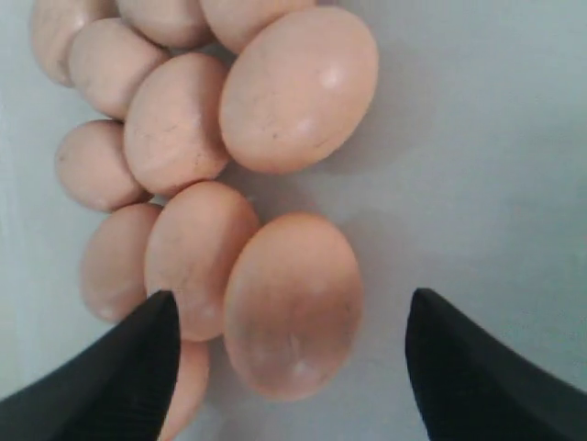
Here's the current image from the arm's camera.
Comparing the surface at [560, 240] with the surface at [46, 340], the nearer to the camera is the surface at [560, 240].
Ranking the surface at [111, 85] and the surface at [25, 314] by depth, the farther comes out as the surface at [25, 314].
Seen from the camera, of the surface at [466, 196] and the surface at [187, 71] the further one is the surface at [187, 71].
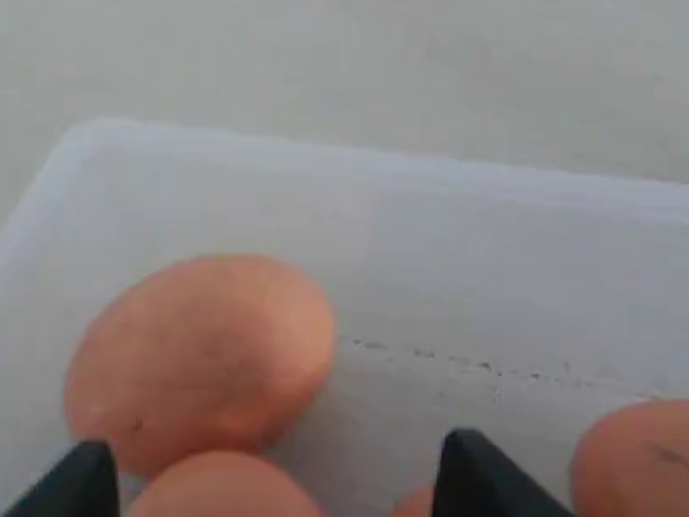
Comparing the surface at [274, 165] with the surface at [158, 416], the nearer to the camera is the surface at [158, 416].
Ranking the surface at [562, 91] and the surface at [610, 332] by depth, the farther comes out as the surface at [562, 91].
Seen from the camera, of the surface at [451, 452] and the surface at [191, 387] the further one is the surface at [191, 387].
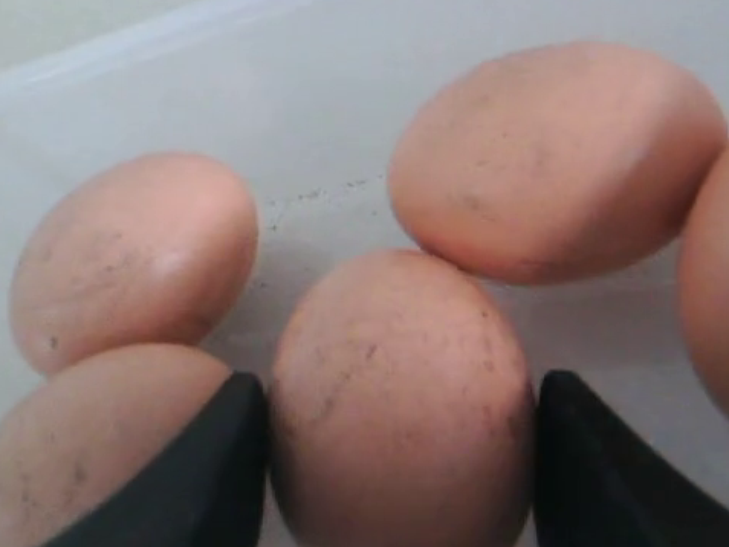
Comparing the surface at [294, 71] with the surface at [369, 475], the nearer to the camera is the surface at [369, 475].
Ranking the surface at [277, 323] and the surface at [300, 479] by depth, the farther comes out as the surface at [277, 323].
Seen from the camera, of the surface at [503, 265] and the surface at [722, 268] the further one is the surface at [503, 265].
